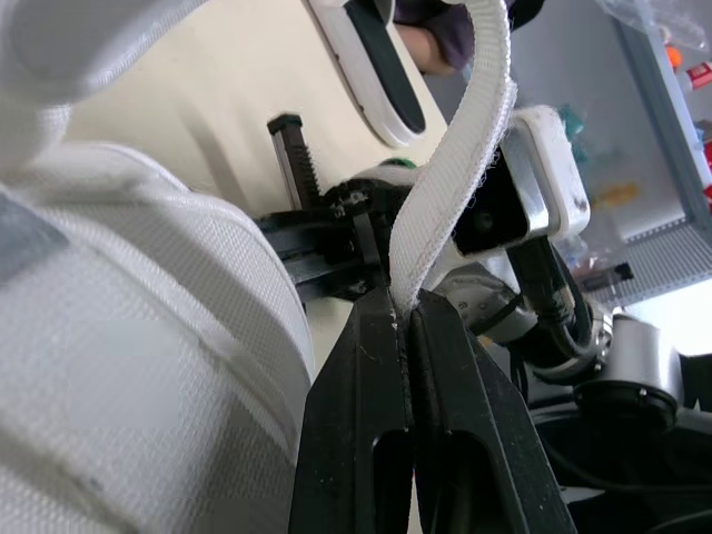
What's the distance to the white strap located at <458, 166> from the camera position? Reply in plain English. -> The distance from the camera to the white strap located at <458, 166> is 7.5 centimeters.
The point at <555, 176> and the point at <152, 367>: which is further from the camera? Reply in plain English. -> From the camera's viewpoint, the farther of the point at <555, 176> and the point at <152, 367> is the point at <555, 176>.
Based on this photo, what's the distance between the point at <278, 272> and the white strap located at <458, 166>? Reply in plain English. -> The direct distance between the point at <278, 272> and the white strap located at <458, 166> works out to 5.6 centimeters.
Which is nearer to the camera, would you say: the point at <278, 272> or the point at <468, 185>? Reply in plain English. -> The nearer to the camera, of the point at <278, 272> and the point at <468, 185>, is the point at <468, 185>.
